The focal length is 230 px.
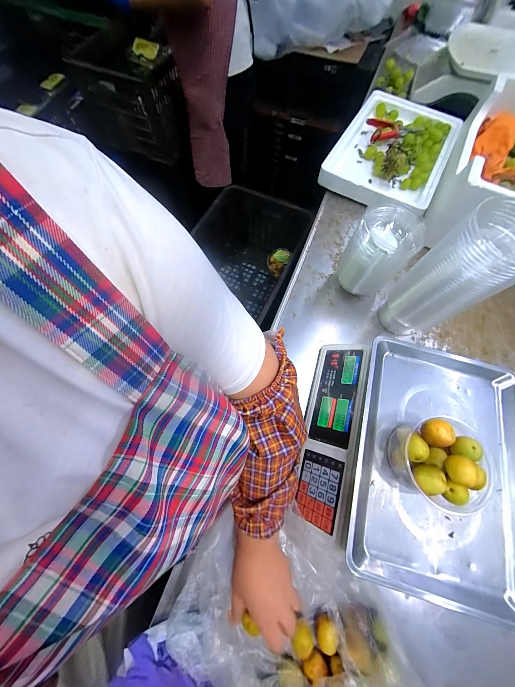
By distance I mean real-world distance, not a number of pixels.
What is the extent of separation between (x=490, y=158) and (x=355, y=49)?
1079 mm

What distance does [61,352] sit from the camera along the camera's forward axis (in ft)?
0.376

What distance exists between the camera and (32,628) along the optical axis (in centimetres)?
12.1

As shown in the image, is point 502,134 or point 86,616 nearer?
point 86,616

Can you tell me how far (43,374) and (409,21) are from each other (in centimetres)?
189.1

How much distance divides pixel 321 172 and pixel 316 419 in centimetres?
65.2

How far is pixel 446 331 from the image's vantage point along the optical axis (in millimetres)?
530

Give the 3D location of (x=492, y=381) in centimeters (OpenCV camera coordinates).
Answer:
(39.3, 6.3, 38.8)

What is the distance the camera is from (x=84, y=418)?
127 millimetres

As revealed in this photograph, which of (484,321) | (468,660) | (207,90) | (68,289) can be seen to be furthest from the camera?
(207,90)

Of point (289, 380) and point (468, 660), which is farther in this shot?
point (468, 660)

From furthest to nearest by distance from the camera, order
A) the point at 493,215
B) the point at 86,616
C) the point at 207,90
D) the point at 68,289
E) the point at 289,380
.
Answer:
the point at 207,90 → the point at 493,215 → the point at 289,380 → the point at 86,616 → the point at 68,289

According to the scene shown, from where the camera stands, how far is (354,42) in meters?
1.127

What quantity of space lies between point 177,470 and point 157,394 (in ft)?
0.210

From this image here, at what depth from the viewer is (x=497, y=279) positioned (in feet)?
1.127

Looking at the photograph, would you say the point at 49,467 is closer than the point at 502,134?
Yes

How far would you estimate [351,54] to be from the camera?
1072 mm

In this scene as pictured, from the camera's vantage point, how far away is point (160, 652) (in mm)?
319

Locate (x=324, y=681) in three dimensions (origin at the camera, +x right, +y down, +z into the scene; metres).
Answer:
(0.088, 0.441, 0.303)

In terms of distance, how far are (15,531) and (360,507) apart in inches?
14.57

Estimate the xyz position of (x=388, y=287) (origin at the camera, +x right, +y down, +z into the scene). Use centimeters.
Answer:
(31.1, -13.2, 55.2)

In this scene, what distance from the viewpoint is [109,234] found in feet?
0.390

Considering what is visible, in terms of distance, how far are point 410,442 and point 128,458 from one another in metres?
0.338
